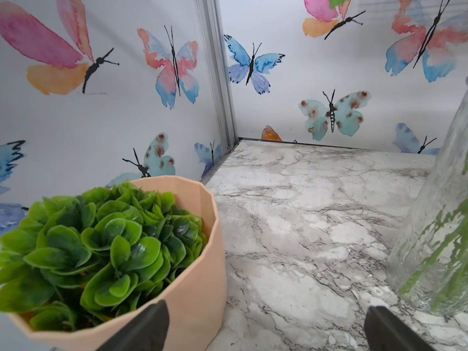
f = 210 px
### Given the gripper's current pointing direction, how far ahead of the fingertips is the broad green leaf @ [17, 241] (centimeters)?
4.7cm

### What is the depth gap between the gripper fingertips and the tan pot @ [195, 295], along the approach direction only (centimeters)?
3.9cm

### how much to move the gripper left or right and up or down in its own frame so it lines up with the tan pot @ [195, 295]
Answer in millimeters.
48mm left and 36mm down

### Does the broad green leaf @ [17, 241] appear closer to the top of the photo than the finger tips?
yes

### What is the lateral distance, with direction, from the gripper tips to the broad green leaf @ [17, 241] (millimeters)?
158mm left

